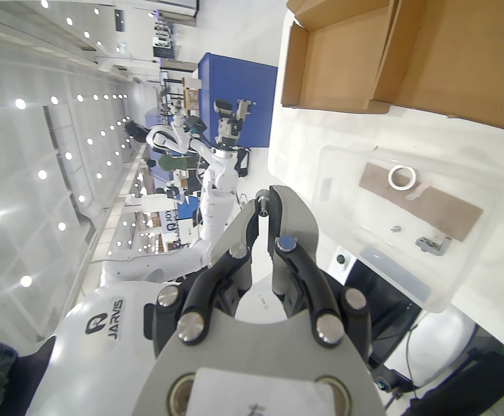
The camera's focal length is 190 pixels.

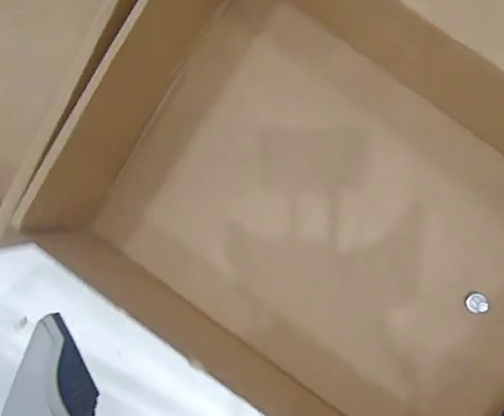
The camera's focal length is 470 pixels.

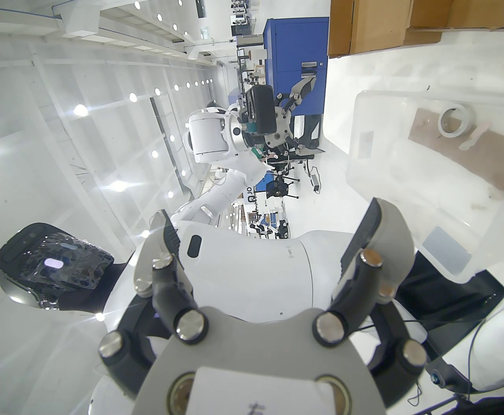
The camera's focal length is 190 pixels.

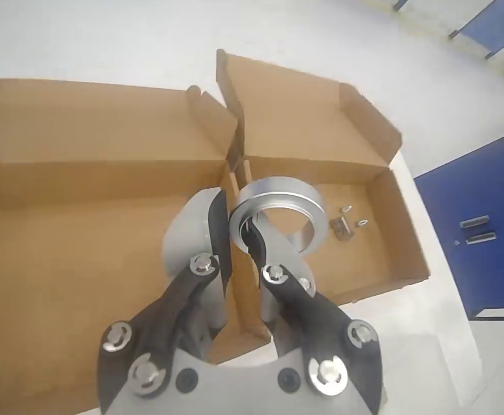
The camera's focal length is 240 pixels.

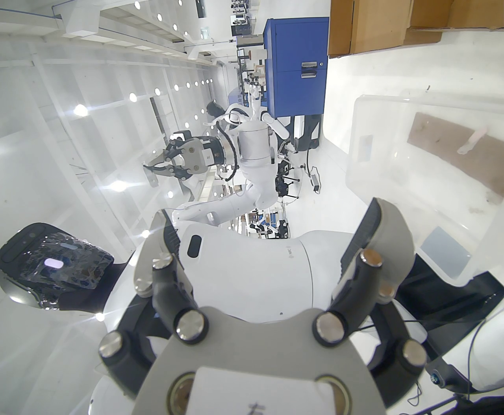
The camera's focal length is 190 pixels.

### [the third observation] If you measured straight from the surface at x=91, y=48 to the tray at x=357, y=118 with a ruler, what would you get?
~223.0 in

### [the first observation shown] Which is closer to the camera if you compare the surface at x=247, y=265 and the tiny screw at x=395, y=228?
The surface at x=247, y=265 is closer to the camera.

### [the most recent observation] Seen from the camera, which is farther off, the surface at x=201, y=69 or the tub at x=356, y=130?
That's the surface at x=201, y=69.

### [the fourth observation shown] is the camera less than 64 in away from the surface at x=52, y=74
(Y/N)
Y

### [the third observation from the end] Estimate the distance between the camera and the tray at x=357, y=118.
Approximately 15.0 in.

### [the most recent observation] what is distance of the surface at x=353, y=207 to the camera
Somewhere near 74.0 in.

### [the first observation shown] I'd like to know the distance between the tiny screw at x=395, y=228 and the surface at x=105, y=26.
That's roughly 318.9 in.

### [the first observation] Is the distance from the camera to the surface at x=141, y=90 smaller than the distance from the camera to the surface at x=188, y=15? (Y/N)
N

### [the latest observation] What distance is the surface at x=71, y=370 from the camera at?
The depth is 98.8 in.

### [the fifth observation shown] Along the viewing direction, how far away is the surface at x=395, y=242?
Somewhere near 3.2 in.

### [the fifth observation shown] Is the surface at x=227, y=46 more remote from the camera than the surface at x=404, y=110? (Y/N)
Y

